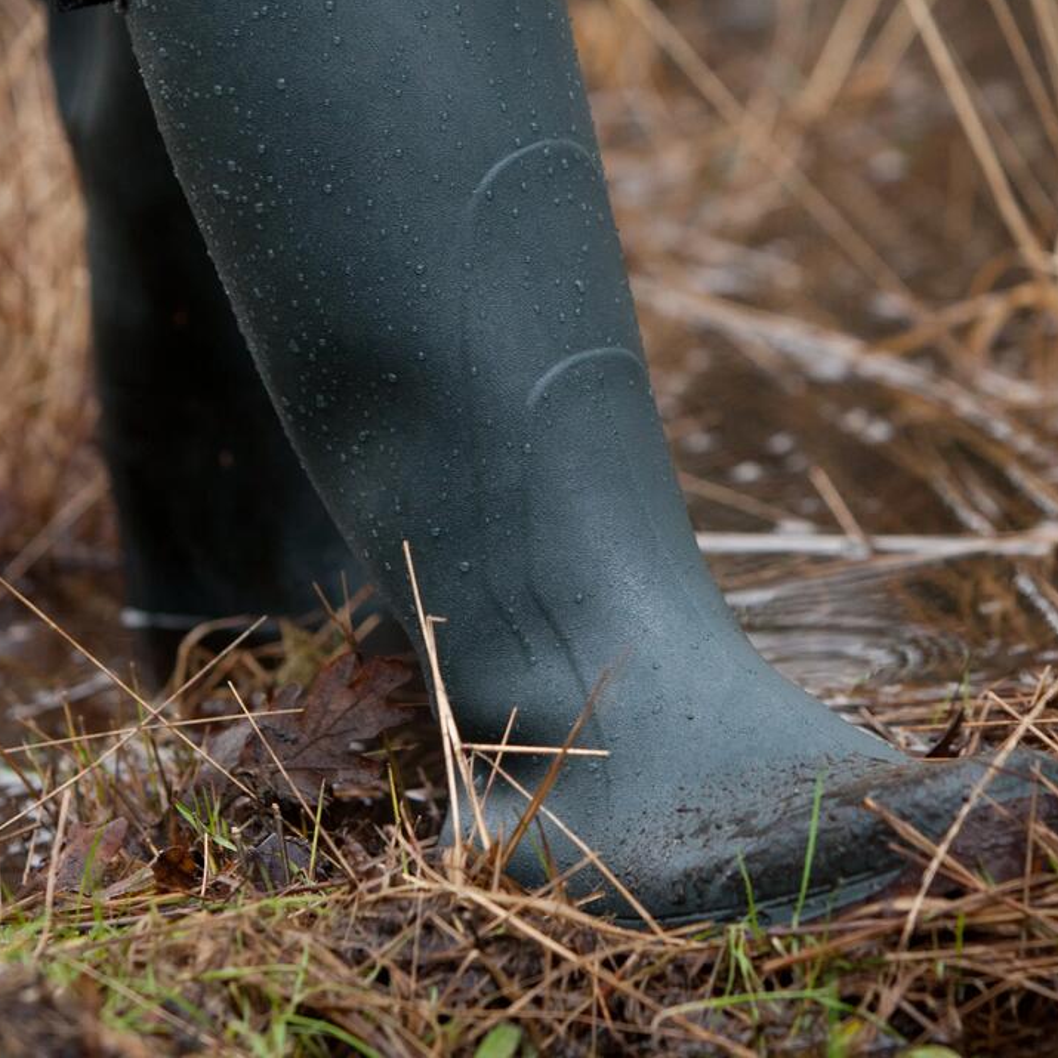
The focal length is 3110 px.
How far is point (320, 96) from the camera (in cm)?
104.3
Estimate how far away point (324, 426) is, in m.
1.073
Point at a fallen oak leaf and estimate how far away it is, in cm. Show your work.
Location: (321, 733)
Endpoints: (218, 787), (415, 676)
Apparent size = √((415 − 218)² + (787 − 676)²) = 226 px
Real size ≈ 8.3 cm
Depth = focal length × real size ÷ apparent size = 3110 × 8.3 ÷ 226 = 114.2 cm
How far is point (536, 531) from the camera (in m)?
1.058
